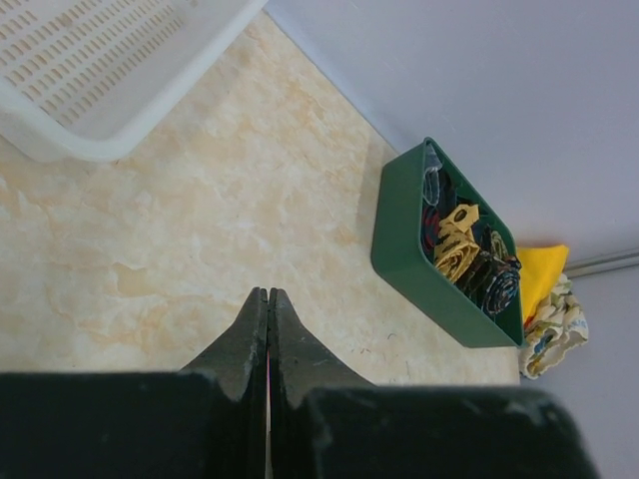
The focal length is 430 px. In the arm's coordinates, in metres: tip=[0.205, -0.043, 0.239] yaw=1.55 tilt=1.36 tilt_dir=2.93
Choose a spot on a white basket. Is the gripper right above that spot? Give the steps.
White basket: at (73, 70)
Going straight down, the gripper lands at: (54, 363)
Offset right in the picture ~ -0.034 m (measured in the arm's xy plane; from this camera angle, the point appears right of the landing spot)
Offset up in the picture ~ 0.248 m
Picture right, in the arm's axes = (cos(yaw), sin(yaw)) = (cos(1.55), sin(1.55)) = (0.021, 1.000)
Picture up, in the arm's axes = (-sin(yaw), cos(yaw)) = (-1.000, 0.021)
Move = offset right * picture right + offset up * picture up = -0.034 * (0.021, 1.000) + 0.248 * (-1.000, 0.021) = (-0.249, -0.029) m
Goal = tip + move = (0.205, -0.043) + (-0.249, -0.029) = (-0.044, -0.072) m
Length of the move = sqrt((-0.249)**2 + (-0.029)**2) = 0.251 m
Lined up (within 0.02 m)? 0.251 >= 0.02, so no
